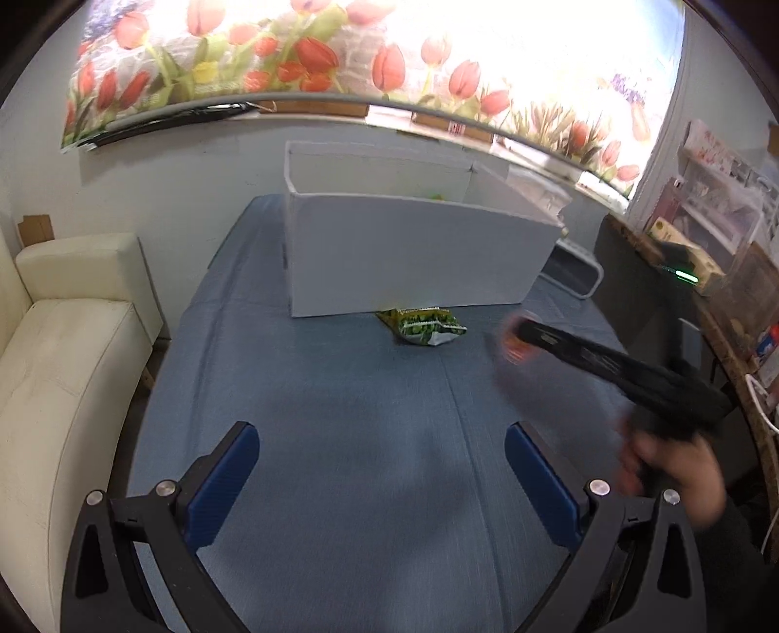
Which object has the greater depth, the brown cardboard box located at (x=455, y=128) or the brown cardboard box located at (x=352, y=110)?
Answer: the brown cardboard box located at (x=455, y=128)
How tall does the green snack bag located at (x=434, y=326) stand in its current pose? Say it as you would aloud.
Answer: thirty-one millimetres
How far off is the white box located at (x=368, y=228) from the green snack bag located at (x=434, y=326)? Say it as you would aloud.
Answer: one hundred one millimetres
